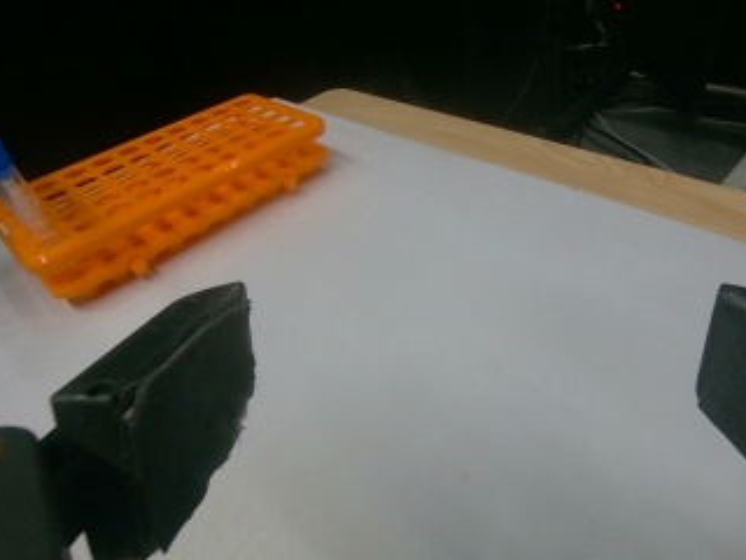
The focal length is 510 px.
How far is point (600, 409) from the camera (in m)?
0.252
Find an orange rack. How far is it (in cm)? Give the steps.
Location: (141, 199)
Endpoints: (17, 258), (323, 127)
Apparent span = sqrt((323 - 17)**2 + (258 - 127)**2) = 333 px
Physical span ~ 23.6 cm
Distance from the camera = focal length * physical span / apparent span = 510 * 23.6 / 333 = 36.1 cm
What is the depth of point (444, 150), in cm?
47.1
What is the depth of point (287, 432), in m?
0.260
